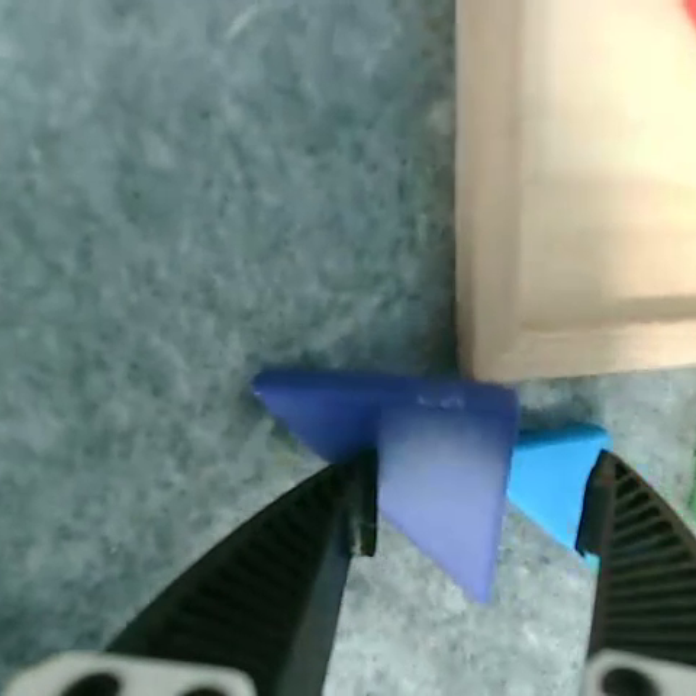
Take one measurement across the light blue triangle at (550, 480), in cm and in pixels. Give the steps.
Real size ~ 2.2 cm
Opposite edges: (535, 523), (571, 423)
Size in the image = sqrt((571 - 535)**2 + (523 - 423)**2) = 106 px
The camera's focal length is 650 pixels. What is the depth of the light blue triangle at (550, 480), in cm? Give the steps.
Depth = focal length * real size / size in the image = 650 * 2.2 / 106 = 13.5 cm
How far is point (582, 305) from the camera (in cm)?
13.7
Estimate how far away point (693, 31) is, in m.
0.134
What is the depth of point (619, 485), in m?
0.112
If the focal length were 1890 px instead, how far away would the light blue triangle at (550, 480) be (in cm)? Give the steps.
Depth = focal length * real size / size in the image = 1890 * 2.2 / 106 = 39.2 cm
